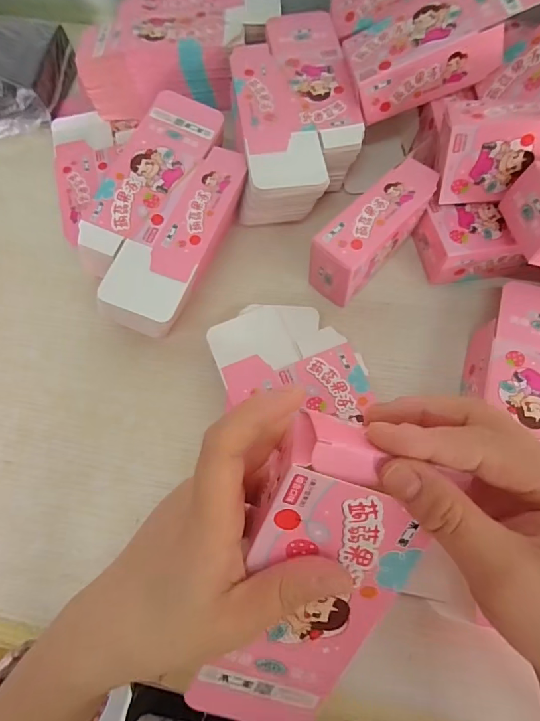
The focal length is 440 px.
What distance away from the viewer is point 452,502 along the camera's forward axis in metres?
0.163

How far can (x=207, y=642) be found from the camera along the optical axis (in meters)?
0.181

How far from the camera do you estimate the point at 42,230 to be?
47.6cm

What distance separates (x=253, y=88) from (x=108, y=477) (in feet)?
1.273

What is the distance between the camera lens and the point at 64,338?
16.90 inches

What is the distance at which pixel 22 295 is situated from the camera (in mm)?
451

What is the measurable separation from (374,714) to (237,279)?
37.3 centimetres

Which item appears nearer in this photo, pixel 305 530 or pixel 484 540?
pixel 484 540

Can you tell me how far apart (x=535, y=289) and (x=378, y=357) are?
5.63 inches

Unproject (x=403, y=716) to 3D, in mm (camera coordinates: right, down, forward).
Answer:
(95, 253, 314)

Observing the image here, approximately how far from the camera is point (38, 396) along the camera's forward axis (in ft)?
1.344

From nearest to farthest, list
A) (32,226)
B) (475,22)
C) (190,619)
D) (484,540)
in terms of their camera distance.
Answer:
(484,540) → (190,619) → (475,22) → (32,226)

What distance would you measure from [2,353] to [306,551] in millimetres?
375

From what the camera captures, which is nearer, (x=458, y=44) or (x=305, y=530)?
(x=305, y=530)

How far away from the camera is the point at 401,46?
0.395 meters

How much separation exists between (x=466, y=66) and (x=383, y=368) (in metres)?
0.279

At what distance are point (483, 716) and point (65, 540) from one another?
0.341 m

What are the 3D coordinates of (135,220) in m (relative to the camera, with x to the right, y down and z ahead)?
(-0.118, -0.122, 0.386)

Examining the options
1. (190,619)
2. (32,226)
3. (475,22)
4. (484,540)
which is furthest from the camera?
(32,226)

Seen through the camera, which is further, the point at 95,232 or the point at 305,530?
the point at 95,232

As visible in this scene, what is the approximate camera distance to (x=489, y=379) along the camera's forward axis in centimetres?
35.1

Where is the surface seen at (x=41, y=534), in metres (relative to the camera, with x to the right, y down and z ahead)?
(-0.190, 0.144, 0.366)

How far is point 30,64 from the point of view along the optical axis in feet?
1.596
